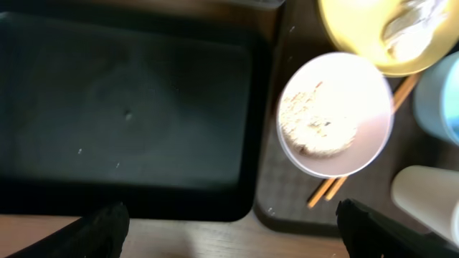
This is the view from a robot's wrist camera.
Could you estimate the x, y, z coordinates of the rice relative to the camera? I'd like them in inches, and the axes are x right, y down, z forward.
(3.9, -0.2, 10.4)
